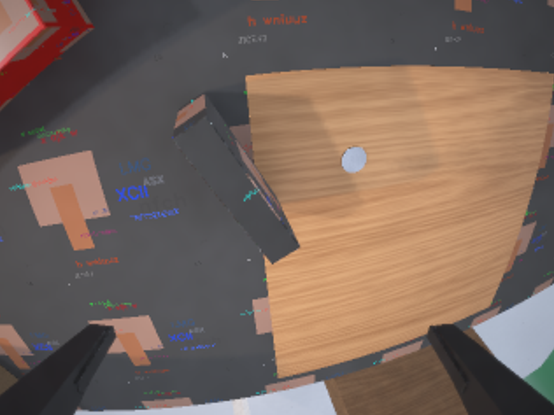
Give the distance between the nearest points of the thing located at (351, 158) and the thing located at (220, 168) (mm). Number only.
63
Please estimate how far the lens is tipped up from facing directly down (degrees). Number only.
32
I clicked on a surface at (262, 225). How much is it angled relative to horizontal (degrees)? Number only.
0
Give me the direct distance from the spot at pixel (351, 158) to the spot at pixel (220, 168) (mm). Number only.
142
